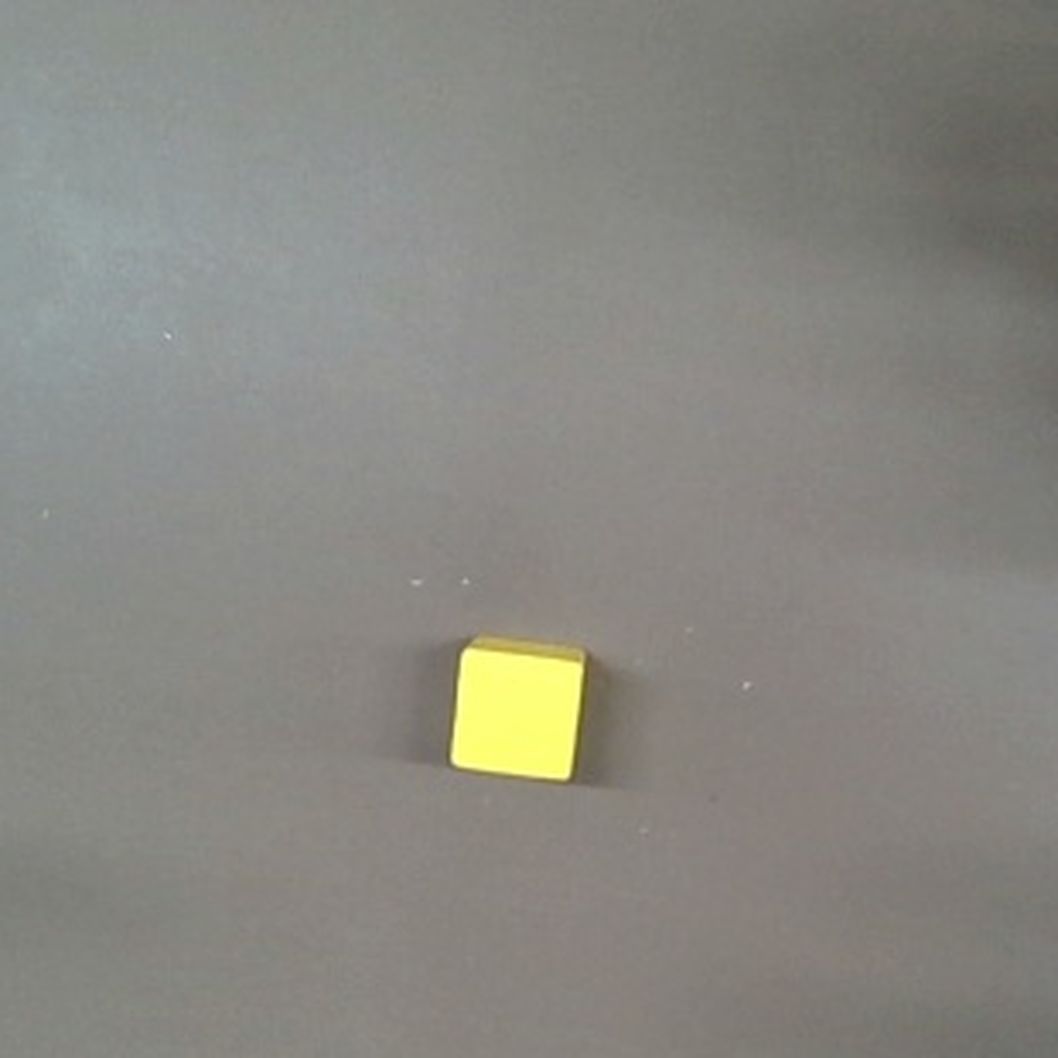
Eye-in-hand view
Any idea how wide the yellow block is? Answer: 1.9 in or so.
